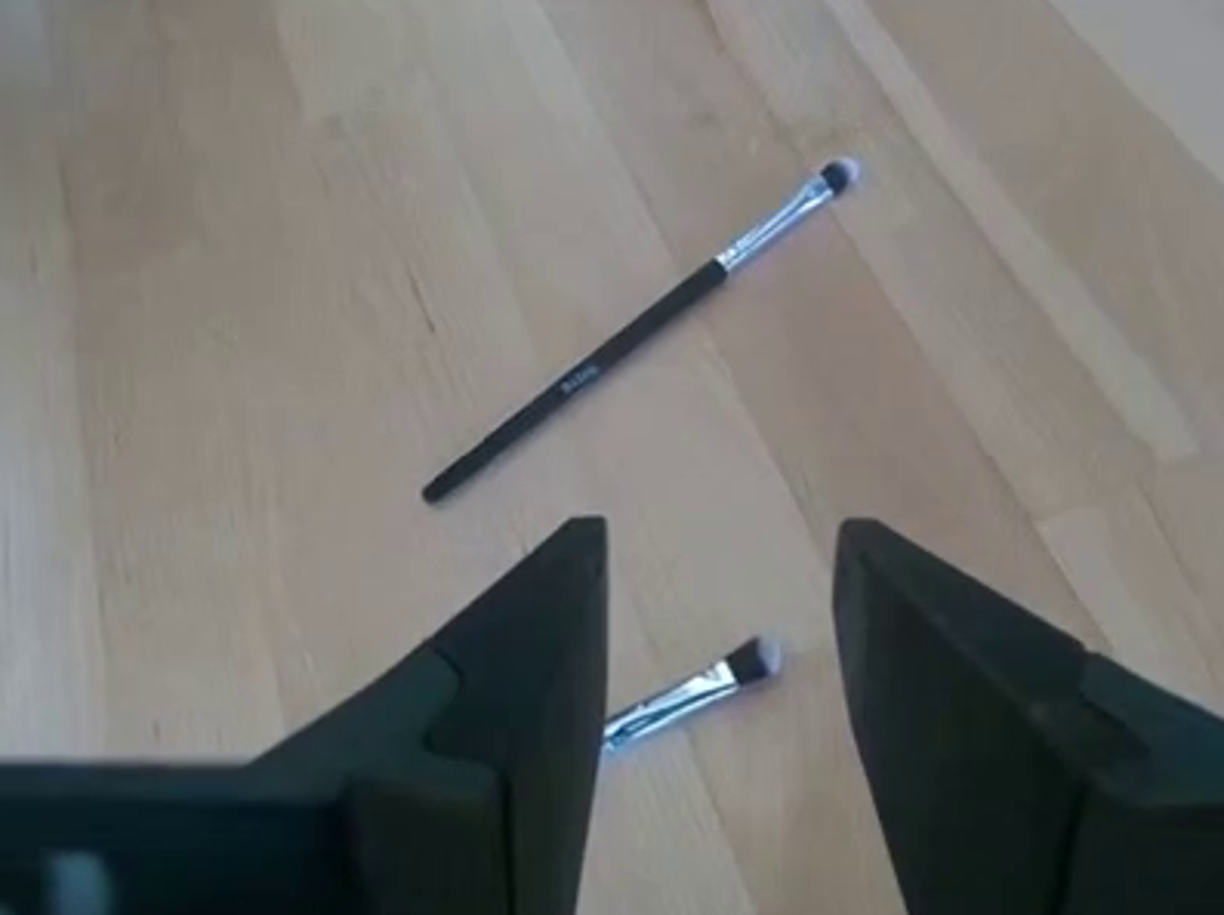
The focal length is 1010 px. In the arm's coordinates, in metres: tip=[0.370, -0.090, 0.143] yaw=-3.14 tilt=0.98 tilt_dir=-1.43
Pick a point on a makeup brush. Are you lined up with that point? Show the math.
Makeup brush: at (750, 663)
Where the gripper would land if lowered vertically: (809, 856)
Gap right in the image ≈ -0.009 m
Gap up in the image ≈ 0.040 m
Image right, in the arm's axes = (cos(yaw), sin(yaw)) = (cos(-3.14), sin(-3.14)) = (-1.000, -0.002)
Image up, in the arm's axes = (-sin(yaw), cos(yaw)) = (0.002, -1.000)
Move = gap right × image right + gap up × image up = -0.009 × (-1.000, -0.002) + 0.040 × (0.002, -1.000) = (0.009, -0.040) m
New position = tip + move = (0.370, -0.090) + (0.009, -0.040) = (0.379, -0.130) m
Length of the move = √(0.009² + (-0.040)²) = 0.041 m
Lined up (within 0.02 m)? 0.041 ≥ 0.02, so no
